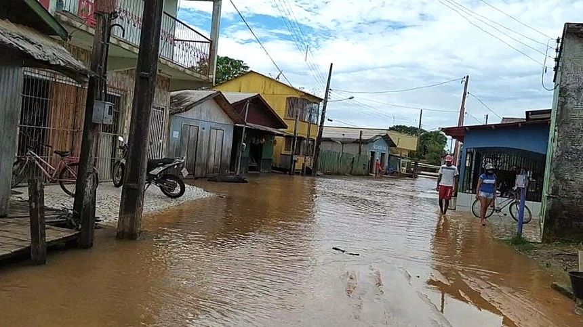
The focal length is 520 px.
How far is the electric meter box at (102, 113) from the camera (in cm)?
694.9
